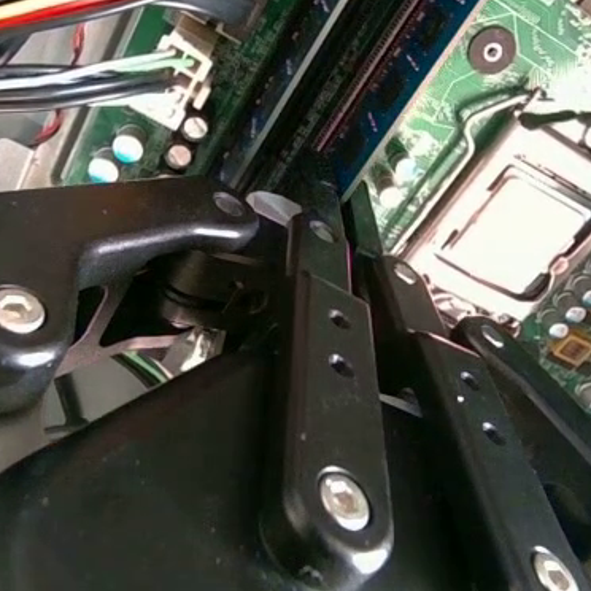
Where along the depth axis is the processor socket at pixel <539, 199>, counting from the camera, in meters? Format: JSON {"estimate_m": 0.173}
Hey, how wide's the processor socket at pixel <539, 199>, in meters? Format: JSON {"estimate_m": 0.056}
